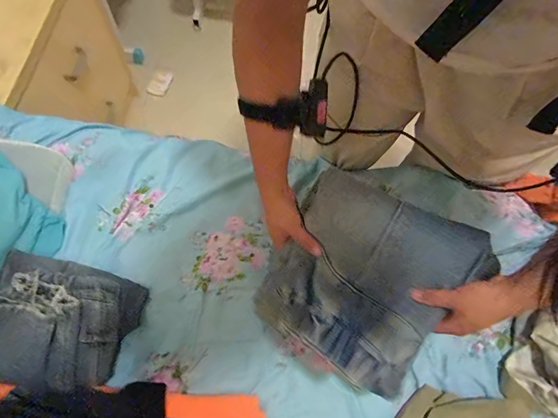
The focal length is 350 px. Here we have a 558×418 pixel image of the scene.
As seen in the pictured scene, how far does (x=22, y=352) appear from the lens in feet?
1.368

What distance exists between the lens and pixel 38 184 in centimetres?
57.8

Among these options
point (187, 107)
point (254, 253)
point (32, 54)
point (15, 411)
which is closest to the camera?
point (15, 411)

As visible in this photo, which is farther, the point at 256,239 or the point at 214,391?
the point at 256,239

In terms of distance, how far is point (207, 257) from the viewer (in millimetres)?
582

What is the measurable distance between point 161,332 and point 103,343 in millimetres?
90

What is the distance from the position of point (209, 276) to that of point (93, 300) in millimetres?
177

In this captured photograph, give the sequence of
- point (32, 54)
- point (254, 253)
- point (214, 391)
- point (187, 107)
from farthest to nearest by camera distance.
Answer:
point (187, 107), point (32, 54), point (254, 253), point (214, 391)

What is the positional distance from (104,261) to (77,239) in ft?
0.208

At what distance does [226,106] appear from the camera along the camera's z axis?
1.248m

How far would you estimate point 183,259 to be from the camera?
0.578m

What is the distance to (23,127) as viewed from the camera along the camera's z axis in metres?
0.633

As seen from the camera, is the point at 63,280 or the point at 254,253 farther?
the point at 254,253

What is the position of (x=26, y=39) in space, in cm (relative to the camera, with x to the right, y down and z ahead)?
(-54.0, -35.7, 73.9)

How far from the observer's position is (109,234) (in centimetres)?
57.8

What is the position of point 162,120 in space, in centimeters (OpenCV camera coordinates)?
(-40.2, -29.9, 119.2)

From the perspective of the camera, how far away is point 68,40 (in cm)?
81.6

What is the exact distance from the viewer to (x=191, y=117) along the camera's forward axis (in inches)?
47.98

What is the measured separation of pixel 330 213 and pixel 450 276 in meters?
0.160

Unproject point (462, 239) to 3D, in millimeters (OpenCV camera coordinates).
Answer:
(218, 38, 423)

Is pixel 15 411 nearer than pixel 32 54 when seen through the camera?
Yes

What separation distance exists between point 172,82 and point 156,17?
468 millimetres

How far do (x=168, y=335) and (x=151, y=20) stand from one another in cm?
137.6
